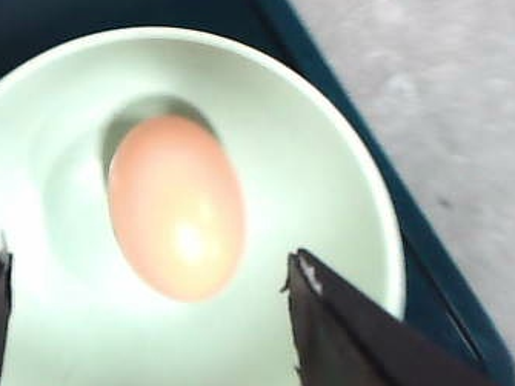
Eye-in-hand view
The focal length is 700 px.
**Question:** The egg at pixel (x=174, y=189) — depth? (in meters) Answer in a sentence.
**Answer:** In this image, the depth of the egg at pixel (x=174, y=189) is roughly 0.237 m.

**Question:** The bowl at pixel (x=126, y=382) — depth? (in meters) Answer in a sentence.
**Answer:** In this image, the depth of the bowl at pixel (x=126, y=382) is roughly 0.238 m.

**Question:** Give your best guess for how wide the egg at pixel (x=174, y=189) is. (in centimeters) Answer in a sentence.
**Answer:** The egg at pixel (x=174, y=189) measures 4.6 cm across.

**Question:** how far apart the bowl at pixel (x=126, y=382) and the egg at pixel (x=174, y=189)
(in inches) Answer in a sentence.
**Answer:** Measured in 3D, the distance from the bowl at pixel (x=126, y=382) to the egg at pixel (x=174, y=189) is 2.7 in.

